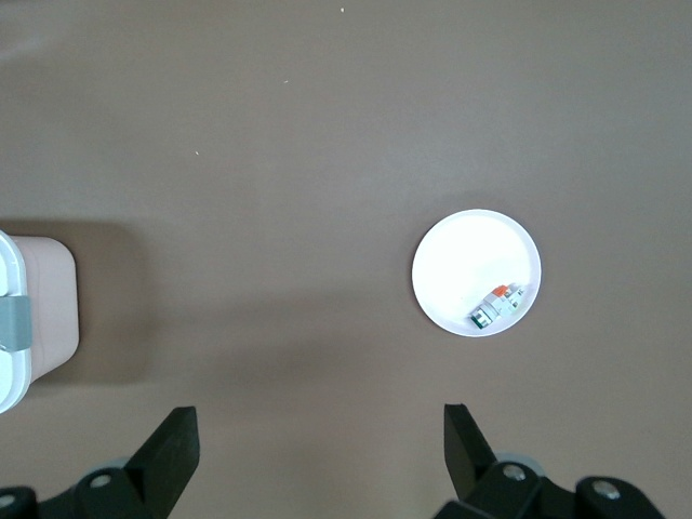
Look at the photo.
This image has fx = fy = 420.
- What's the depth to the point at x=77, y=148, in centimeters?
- Approximately 62.5 cm.
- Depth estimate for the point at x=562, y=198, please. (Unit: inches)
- Approximately 23.8 in.
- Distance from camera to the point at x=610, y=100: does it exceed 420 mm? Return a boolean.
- True
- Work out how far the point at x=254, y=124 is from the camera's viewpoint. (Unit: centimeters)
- Approximately 61.2 cm.
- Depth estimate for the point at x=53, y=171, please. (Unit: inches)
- Approximately 24.7 in.
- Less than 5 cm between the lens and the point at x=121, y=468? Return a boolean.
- False
